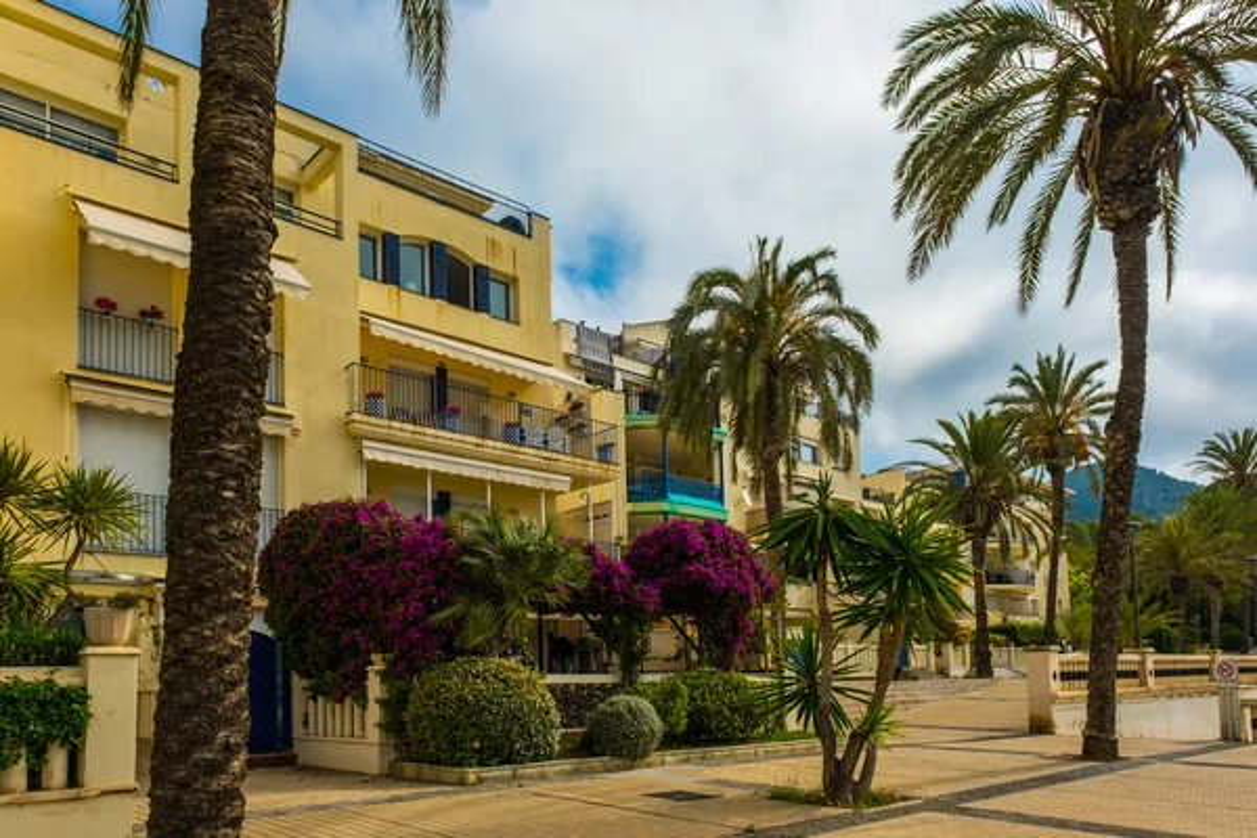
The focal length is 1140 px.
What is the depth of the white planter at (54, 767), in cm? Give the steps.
Edges: (55, 743), (54, 790)
Real size ~ 39.9 cm
Size in pixels = sqrt((55 - 54)**2 + (790 - 743)**2) = 47 px
Distance = focal length * real size / size in pixels = 1140 * 39.9 / 47 = 967.8 cm
